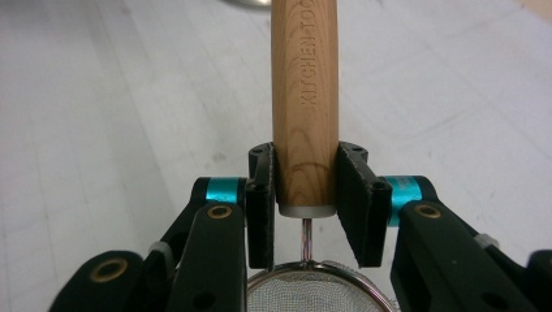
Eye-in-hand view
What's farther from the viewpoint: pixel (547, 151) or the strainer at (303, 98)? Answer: The more distant is pixel (547, 151).
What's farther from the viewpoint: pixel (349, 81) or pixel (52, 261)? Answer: The more distant is pixel (349, 81).
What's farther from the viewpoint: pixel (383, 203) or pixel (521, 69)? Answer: The more distant is pixel (521, 69).
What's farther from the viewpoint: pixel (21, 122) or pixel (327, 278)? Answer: The more distant is pixel (21, 122).
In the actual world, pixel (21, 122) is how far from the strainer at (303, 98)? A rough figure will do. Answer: 0.23 m or so.
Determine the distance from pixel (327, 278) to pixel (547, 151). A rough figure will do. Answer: They're about 0.22 m apart.
